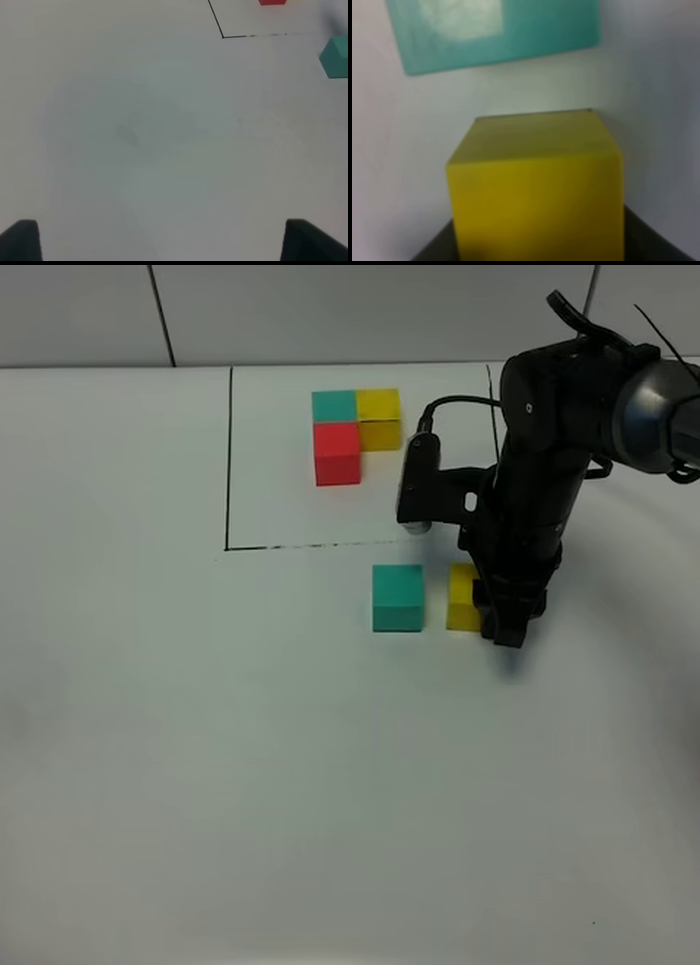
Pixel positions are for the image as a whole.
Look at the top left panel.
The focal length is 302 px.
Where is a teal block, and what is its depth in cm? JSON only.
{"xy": [336, 56], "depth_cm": 43.2}
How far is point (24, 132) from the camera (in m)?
0.377
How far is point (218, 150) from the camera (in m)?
0.373
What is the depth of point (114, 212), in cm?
32.6
